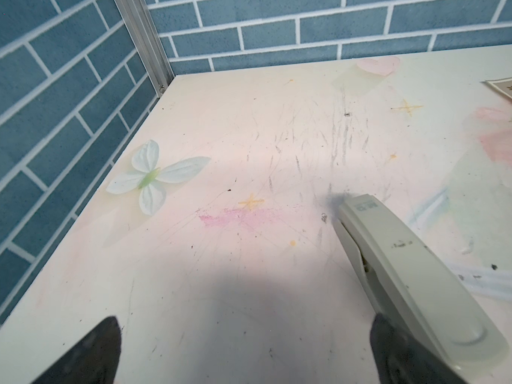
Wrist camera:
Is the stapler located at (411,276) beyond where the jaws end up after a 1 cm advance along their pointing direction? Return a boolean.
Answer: True
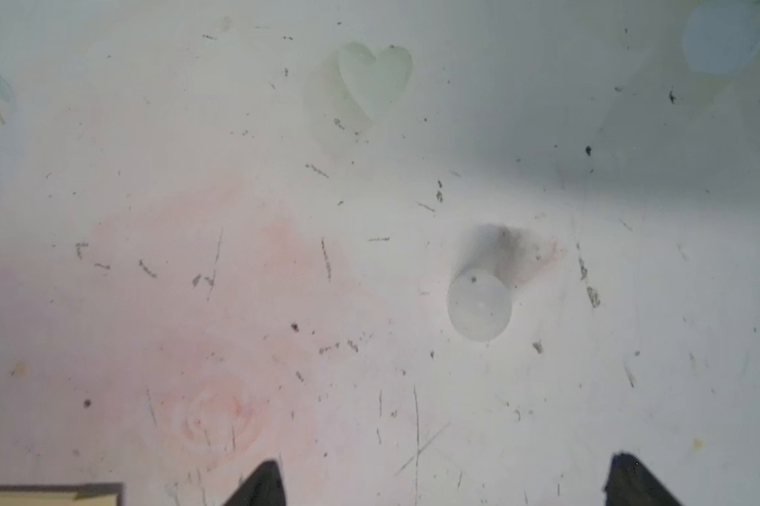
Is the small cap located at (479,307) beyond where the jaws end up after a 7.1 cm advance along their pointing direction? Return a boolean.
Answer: True
